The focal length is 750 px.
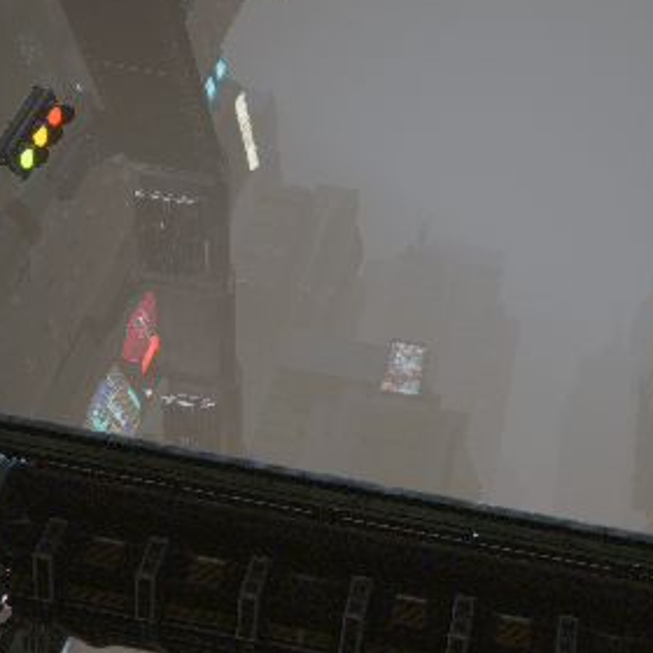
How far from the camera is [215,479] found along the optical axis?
33.6 ft

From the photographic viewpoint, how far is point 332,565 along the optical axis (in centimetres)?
957

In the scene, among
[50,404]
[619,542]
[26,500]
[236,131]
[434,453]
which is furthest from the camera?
[236,131]

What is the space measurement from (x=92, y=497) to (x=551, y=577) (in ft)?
19.8

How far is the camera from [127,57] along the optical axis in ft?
132

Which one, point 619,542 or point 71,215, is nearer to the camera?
point 619,542

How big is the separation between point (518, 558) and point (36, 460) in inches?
276

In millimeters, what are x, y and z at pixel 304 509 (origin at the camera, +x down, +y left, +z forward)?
(2610, 250, 10382)

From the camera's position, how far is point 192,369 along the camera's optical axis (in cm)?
5249

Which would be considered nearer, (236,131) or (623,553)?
(623,553)

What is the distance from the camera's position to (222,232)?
156 feet

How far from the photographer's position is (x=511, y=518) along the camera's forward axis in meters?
8.84

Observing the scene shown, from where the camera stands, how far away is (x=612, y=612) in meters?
8.64

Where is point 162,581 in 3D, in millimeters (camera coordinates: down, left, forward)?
(3350, 2044, 9765)

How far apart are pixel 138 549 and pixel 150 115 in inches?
1425

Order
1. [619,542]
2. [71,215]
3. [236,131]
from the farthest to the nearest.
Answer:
[236,131], [71,215], [619,542]

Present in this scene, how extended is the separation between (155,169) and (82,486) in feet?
128

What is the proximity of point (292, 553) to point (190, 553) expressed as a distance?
132 cm

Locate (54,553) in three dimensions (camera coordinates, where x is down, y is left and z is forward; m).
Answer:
(2.96, 3.34, 9.90)

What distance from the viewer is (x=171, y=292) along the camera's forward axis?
5074 centimetres

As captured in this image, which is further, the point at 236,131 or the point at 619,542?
the point at 236,131

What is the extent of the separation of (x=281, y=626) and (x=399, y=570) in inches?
65.7

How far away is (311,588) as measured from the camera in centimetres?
934
